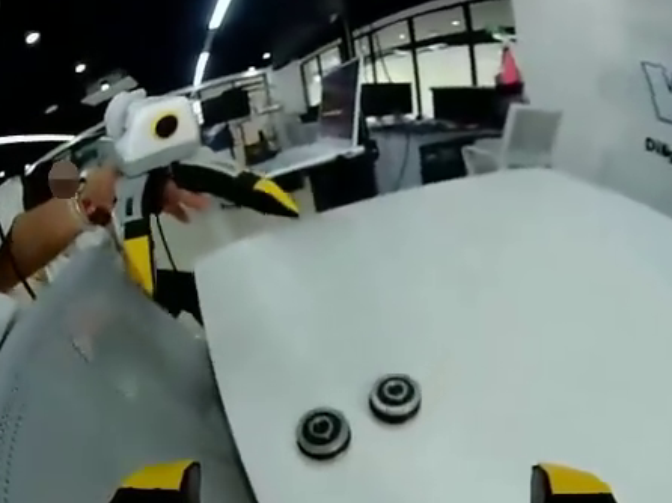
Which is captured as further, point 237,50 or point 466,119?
point 237,50

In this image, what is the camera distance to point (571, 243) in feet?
1.51

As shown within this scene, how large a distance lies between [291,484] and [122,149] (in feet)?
1.00

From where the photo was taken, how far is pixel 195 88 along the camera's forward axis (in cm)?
434.2

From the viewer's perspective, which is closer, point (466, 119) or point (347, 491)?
point (347, 491)

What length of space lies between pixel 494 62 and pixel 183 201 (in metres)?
3.46

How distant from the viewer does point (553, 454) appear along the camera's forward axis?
0.17m

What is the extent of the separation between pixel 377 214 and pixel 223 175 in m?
0.42

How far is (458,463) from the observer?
18.4 cm

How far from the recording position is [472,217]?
0.59m

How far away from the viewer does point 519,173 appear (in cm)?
89.0

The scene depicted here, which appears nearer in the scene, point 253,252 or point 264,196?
point 264,196

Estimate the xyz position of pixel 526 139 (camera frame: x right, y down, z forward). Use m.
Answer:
(1.009, -0.669, 1.455)

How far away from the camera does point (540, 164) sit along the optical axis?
1.57m

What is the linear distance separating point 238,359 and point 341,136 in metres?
0.65

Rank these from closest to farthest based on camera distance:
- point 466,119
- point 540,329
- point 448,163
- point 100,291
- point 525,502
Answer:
point 525,502 → point 100,291 → point 540,329 → point 448,163 → point 466,119

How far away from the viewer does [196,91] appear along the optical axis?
14.365 ft

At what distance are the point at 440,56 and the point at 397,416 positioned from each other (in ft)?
13.04

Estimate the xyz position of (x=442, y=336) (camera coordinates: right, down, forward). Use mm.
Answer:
(111, 87, 310)

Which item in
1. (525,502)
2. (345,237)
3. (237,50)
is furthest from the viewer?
(237,50)

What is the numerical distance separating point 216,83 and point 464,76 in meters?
3.69

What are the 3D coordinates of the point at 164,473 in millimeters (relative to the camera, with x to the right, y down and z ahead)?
(-63, 72, 79)

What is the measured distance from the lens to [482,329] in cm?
31.0
